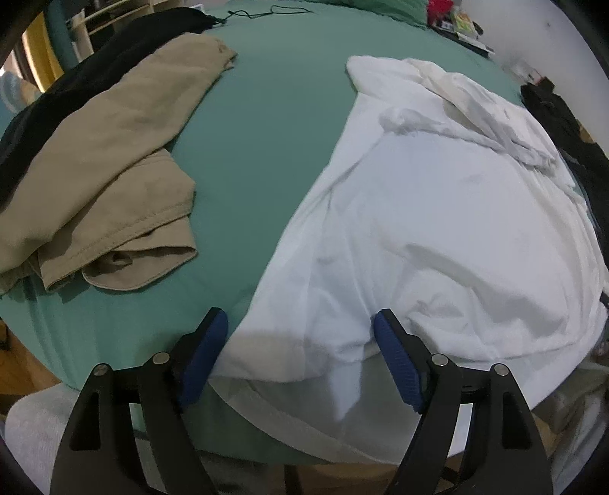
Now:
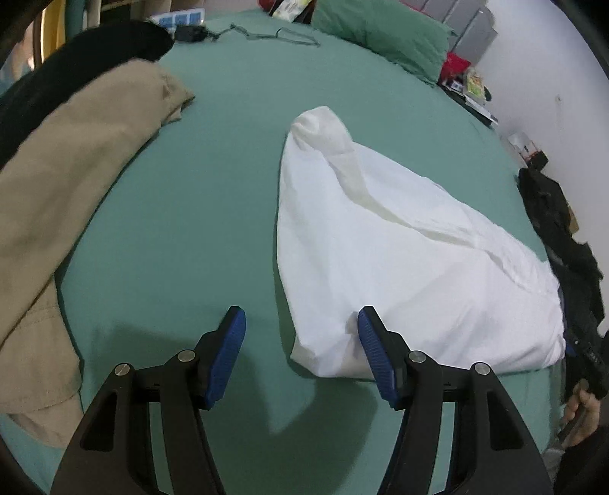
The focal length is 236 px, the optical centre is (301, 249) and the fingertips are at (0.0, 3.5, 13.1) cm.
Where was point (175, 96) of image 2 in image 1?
[227, 52]
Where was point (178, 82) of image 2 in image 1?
[226, 44]
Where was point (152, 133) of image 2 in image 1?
[218, 74]
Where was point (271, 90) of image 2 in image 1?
[291, 44]
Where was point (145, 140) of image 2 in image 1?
[215, 78]
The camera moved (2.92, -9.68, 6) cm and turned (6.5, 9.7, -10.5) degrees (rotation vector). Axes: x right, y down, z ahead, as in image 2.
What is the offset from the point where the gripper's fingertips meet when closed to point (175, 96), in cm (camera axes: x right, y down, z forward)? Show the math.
Match in image 1: (227, 52)
Lens distortion: too large to triangulate
Estimated depth ≈ 15.5 cm
Right of the camera ≈ -11.3 cm
Down from the camera ≈ -13.7 cm
Offset = (right, down, depth) − fingertips = (-11.3, -13.7, 15.5) − (0.0, 3.5, 13.1) = (-11.3, -17.2, 2.4) cm
Is that point where the fingertips would close? no
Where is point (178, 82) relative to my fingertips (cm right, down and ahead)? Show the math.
Match in image 1: (226, 44)
Lens distortion: too large to triangulate
Estimated depth ≈ 15.6 cm
Right of the camera ≈ -11.5 cm
Down from the camera ≈ -15.6 cm
Offset = (right, down, depth) − fingertips = (-11.5, -15.6, 15.6) − (0.0, 3.5, 13.1) = (-11.5, -19.1, 2.5) cm
Is that point where the fingertips would close? no
